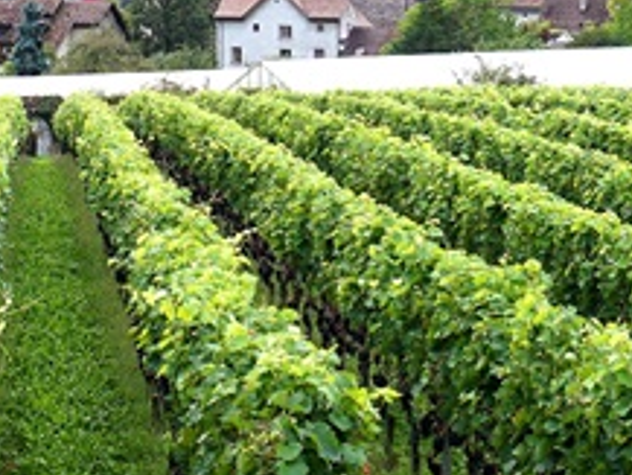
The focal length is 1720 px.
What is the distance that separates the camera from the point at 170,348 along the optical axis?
10.5 m

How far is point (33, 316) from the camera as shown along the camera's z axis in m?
18.6

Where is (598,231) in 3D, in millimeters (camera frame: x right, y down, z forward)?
(2153, -45, 13057)

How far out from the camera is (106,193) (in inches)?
816

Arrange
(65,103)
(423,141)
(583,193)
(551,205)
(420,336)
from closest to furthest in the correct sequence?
(420,336) → (551,205) → (583,193) → (423,141) → (65,103)

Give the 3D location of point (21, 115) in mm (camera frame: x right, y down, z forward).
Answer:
(-7622, -3180, 44819)

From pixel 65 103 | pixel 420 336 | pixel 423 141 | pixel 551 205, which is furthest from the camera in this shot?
pixel 65 103

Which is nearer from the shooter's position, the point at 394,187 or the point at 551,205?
the point at 551,205

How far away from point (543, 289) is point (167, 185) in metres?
8.44

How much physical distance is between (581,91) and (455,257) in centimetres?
2988

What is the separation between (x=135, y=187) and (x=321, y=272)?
3.80 m

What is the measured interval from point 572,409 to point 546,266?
568 cm

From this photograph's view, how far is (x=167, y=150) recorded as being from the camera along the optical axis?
31213 mm

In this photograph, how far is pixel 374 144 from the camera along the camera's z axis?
21.6m

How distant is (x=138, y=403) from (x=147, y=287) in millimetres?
2149

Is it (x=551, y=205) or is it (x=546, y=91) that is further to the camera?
(x=546, y=91)

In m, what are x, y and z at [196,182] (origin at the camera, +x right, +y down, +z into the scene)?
(-1.87, -0.87, 27.05)

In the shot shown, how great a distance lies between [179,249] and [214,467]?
15.1ft

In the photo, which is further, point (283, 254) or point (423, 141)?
point (423, 141)

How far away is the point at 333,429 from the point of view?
8.26m

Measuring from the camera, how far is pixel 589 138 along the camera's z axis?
24785 millimetres

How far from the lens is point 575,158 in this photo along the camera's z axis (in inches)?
771

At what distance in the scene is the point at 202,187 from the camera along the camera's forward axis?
26707mm
